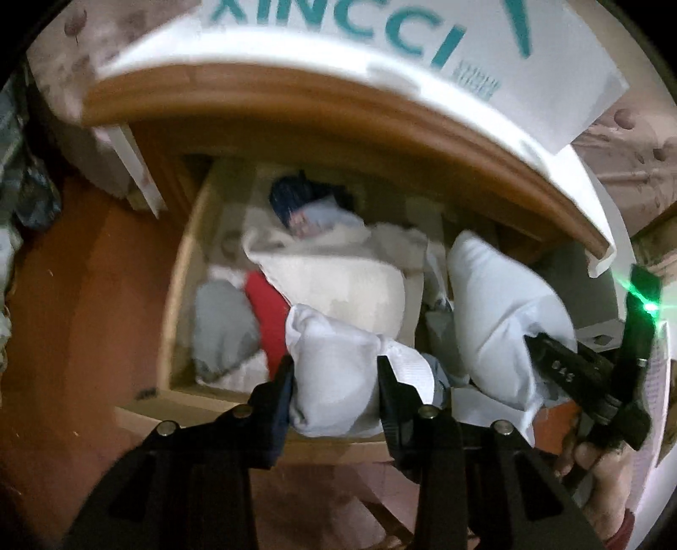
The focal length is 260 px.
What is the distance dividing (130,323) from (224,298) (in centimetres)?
42.2

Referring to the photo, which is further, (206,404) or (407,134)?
(206,404)

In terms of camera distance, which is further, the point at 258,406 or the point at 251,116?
the point at 251,116

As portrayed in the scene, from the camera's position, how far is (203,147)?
0.512 ft

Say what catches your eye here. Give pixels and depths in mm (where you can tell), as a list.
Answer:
- wooden drawer [177, 296]: 197 mm
- white XINCCI shoebox [381, 38]
- cream cloth [338, 279]: 234 mm

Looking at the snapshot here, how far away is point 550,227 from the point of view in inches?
7.99

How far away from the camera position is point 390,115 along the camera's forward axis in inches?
4.08

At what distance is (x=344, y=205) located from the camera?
0.968 ft

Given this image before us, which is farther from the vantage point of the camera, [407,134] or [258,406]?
[407,134]

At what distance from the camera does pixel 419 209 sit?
1.197ft

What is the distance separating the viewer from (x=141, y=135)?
0.130 metres

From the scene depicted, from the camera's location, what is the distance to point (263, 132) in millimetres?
146

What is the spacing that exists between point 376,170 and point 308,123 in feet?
0.275

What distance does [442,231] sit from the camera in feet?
1.199

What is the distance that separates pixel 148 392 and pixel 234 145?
53.3cm

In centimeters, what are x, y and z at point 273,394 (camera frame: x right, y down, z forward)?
(-2.3, 3.9, 9.1)

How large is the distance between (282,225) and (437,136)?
22.9 cm

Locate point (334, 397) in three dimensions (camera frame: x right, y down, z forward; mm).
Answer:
(0, 45, 103)
